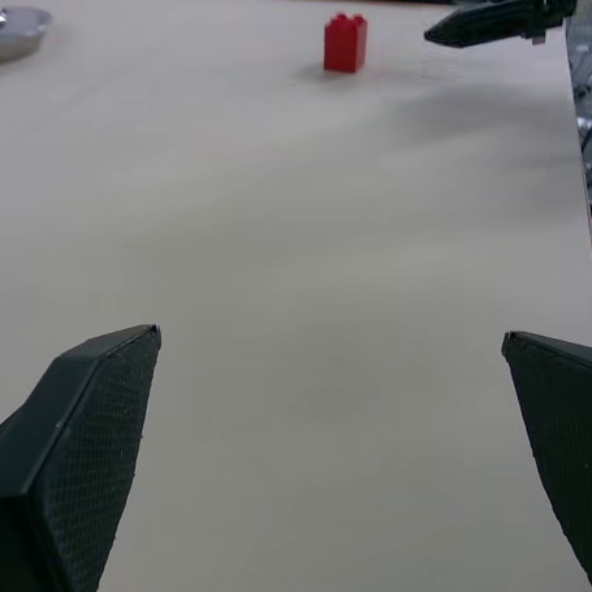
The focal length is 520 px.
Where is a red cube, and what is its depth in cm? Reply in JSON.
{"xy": [345, 43], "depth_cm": 46.9}
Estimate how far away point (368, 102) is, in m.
0.430
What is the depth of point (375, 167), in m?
0.351
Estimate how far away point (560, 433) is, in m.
0.080
